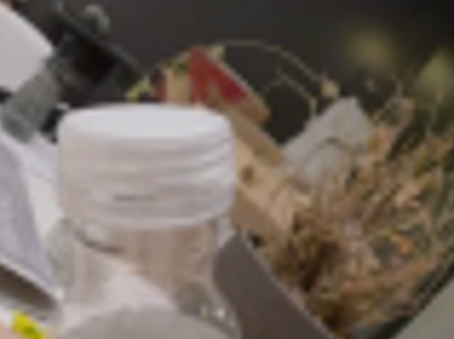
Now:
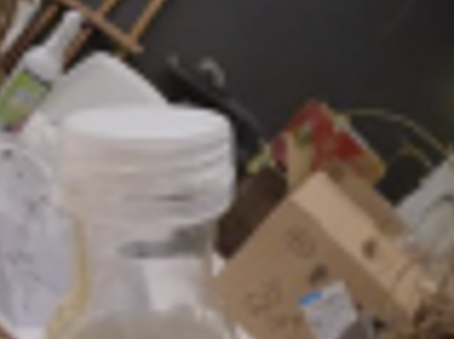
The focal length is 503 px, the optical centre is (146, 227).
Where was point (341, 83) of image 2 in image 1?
[226, 30]
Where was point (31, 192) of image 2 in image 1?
out of view
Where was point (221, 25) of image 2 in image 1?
out of view
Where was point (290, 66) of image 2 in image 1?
[175, 12]
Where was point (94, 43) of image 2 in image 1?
out of view
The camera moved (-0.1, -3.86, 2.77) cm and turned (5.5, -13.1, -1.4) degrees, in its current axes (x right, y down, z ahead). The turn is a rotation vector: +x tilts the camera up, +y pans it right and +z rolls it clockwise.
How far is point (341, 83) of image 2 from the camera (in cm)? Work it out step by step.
In image 1: (226, 30)
Lens distortion: too large to triangulate
Depth ≈ 226.2 cm
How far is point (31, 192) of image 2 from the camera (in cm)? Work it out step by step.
In image 1: out of view, so can't triangulate
Depth ≈ 66.4 cm
